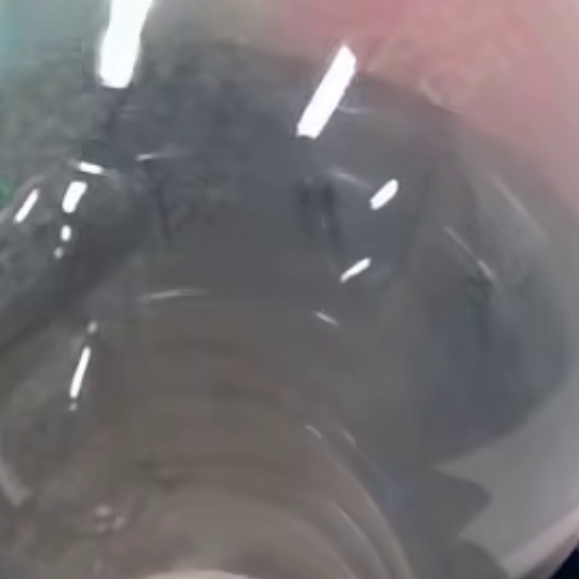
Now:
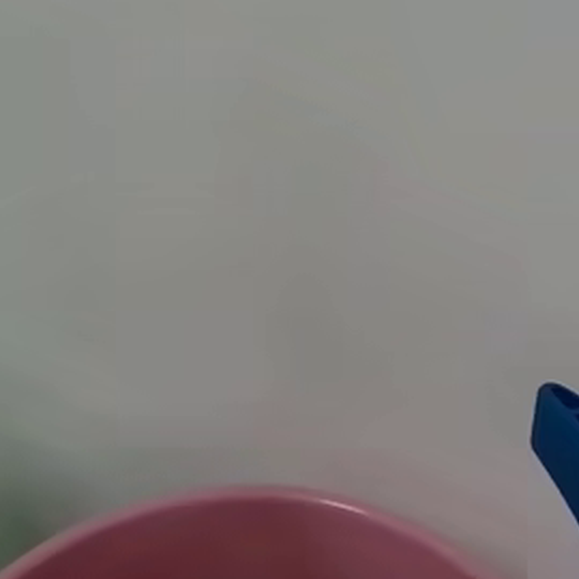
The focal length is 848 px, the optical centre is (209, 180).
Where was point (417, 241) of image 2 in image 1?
out of view
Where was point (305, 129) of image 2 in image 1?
out of view
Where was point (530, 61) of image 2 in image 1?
out of view
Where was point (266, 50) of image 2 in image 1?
out of view
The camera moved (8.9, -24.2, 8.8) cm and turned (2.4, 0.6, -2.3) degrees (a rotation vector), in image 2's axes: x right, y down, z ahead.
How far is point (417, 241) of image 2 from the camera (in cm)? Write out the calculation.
Same point in image 1: out of view, so can't triangulate
Depth by eye ≈ 21.2 cm
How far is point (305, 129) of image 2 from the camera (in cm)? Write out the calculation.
Same point in image 1: out of view, so can't triangulate
Depth by eye ≈ 21.5 cm
